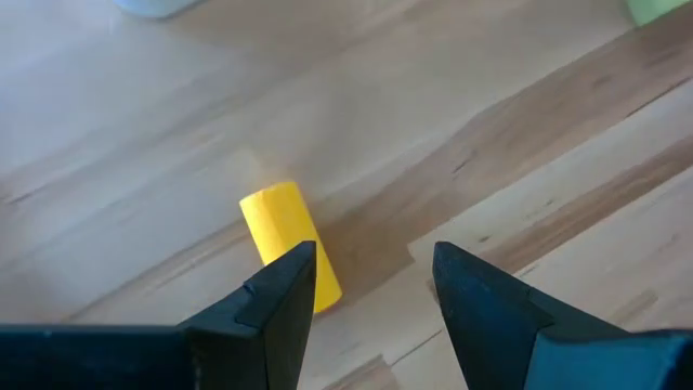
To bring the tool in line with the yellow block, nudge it left.
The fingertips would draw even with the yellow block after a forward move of 49 mm.
